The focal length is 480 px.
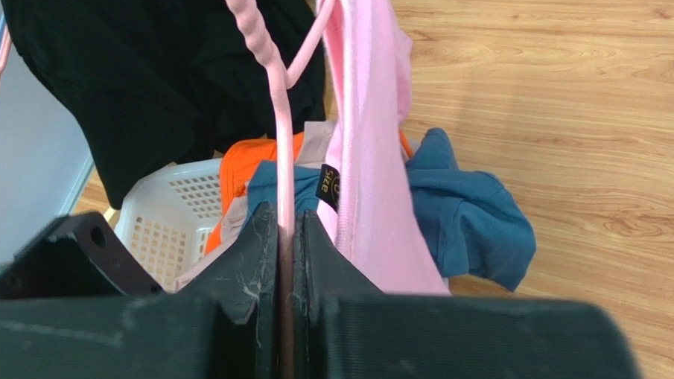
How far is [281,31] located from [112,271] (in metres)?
0.535

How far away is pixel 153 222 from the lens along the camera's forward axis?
557mm

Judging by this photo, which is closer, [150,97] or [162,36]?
[150,97]

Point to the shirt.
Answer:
(370, 124)

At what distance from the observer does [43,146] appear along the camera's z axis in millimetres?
720

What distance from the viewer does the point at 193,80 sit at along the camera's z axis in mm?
557

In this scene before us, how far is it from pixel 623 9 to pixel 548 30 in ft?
0.263

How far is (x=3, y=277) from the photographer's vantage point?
0.140 m

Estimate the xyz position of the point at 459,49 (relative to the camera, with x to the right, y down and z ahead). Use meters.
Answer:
(0.153, -0.177, 0.613)

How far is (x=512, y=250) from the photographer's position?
1.359ft

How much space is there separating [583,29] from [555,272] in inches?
11.48

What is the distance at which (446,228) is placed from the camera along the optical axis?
39.3 centimetres

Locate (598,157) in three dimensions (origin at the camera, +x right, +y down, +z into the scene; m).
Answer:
(0.267, -0.034, 0.517)

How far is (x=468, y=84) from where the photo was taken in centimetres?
59.1

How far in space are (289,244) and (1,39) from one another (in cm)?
36.1

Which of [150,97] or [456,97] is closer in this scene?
[150,97]

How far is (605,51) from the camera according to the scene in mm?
558

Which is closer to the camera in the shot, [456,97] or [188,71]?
[188,71]
